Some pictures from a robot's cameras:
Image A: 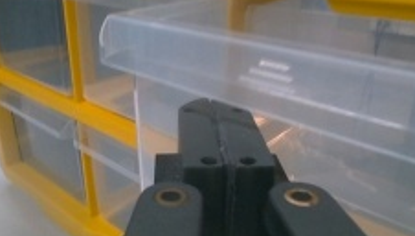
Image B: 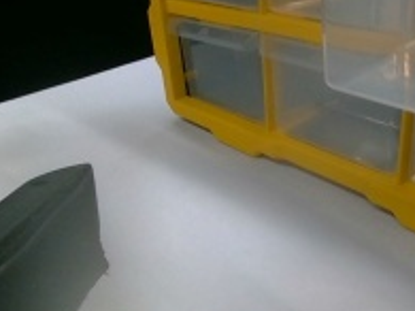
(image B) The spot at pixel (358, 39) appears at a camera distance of 184 mm.
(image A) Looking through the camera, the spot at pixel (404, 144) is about 86 mm away.
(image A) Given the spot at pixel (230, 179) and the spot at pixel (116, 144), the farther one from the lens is the spot at pixel (116, 144).
